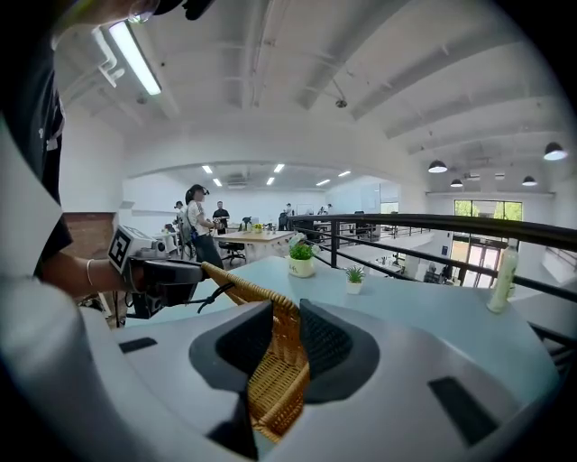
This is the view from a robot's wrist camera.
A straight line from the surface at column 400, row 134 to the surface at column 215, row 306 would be 5.3 m long.
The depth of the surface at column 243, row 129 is 2.2 m.
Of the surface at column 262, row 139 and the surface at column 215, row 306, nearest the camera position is the surface at column 215, row 306.
